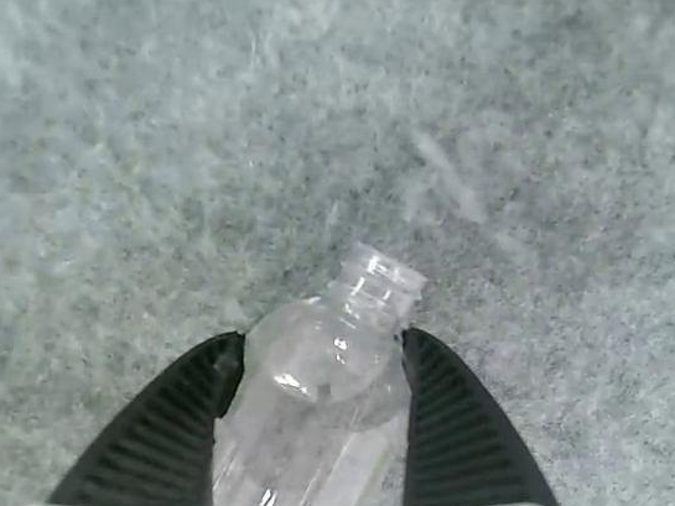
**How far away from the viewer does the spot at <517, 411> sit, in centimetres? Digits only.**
15.7

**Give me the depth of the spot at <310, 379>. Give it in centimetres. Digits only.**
13.1

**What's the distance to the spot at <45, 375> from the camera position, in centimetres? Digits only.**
13.2

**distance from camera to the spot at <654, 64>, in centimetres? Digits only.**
13.6

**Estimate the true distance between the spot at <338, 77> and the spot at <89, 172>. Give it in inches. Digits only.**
2.3

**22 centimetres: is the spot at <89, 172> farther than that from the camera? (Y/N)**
N

